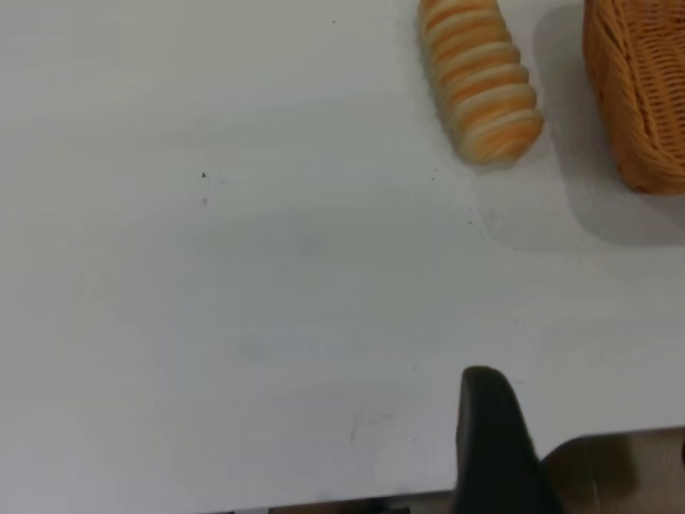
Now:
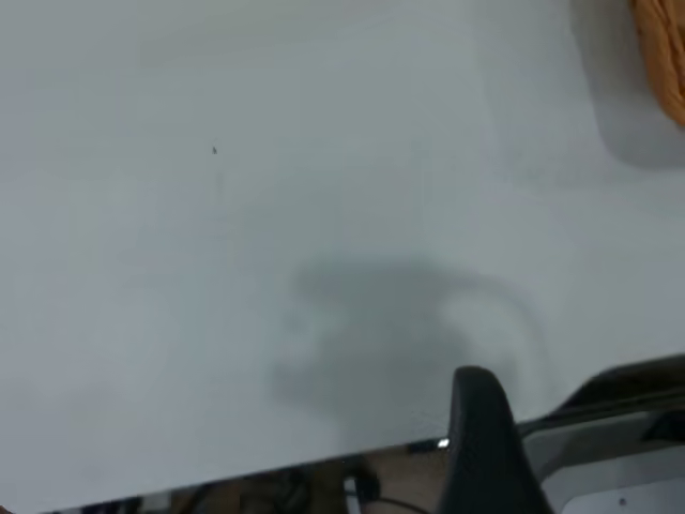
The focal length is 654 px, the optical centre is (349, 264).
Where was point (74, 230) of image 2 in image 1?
[44, 229]
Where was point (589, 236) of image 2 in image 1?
[558, 297]
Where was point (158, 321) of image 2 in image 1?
[106, 330]
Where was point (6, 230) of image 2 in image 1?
out of view
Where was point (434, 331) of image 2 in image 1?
[396, 373]
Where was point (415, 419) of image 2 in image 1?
[366, 468]
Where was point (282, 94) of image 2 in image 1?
[278, 136]
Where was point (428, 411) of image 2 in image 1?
[381, 461]
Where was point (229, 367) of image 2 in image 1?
[171, 387]
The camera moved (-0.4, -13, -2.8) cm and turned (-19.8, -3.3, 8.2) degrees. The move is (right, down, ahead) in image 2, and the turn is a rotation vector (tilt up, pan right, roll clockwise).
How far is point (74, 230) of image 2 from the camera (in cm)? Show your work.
Same point in image 1: (44, 229)
Lens distortion: small
With the camera's turn undone = (44, 229) rotated by (19.8, 3.3, -8.2) degrees = (51, 39)
Parallax in y = 39 - 230 = -191 px
Pixels from centre = 39 - 264 = -225 px
Depth = (focal length * move down - pixels from centre * move ahead) / parallax = (654 * (-13) - (-225) * (-2.8)) / (-191) = (-8502 - 630) / (-191) = -9132 / (-191) = 47.8 cm
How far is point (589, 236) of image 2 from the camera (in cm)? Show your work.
Same point in image 1: (558, 297)
Lens distortion: small
With the camera's turn undone = (558, 297) rotated by (19.8, 3.3, -8.2) degrees = (599, 28)
Parallax in y = 28 - 236 = -208 px
Pixels from centre = 28 - 264 = -236 px
Depth = (focal length * move down - pixels from centre * move ahead) / parallax = (654 * (-13) - (-236) * (-2.8)) / (-208) = (-8502 - 660.8) / (-208) = -9162.8 / (-208) = 44.1 cm
